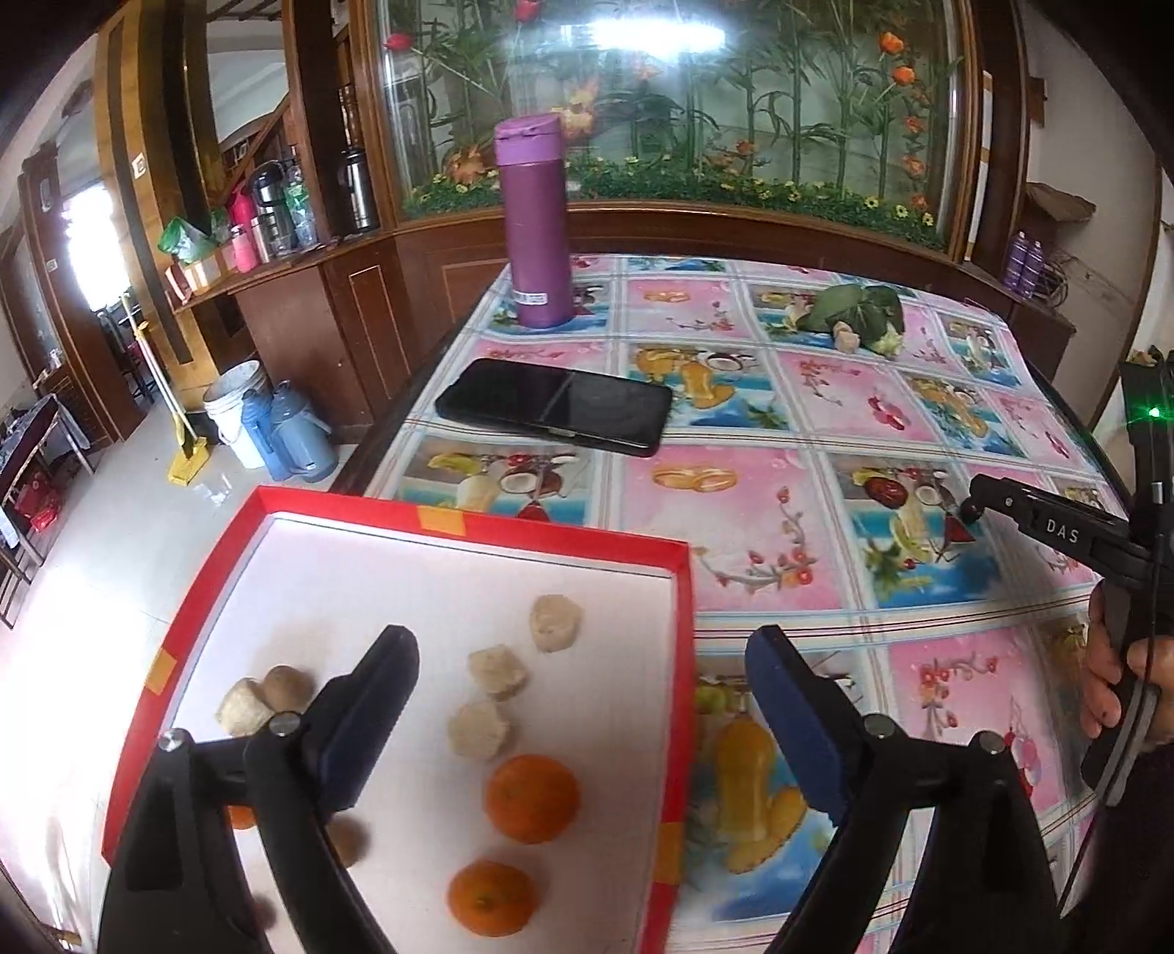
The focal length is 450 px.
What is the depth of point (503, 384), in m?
0.339
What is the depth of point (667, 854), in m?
0.122
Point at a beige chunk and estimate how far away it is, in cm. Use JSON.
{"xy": [556, 617], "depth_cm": 19.9}
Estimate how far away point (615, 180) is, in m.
1.045
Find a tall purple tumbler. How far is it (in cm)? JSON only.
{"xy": [527, 144], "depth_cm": 29.9}
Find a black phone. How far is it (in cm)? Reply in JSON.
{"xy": [585, 409], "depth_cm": 31.7}
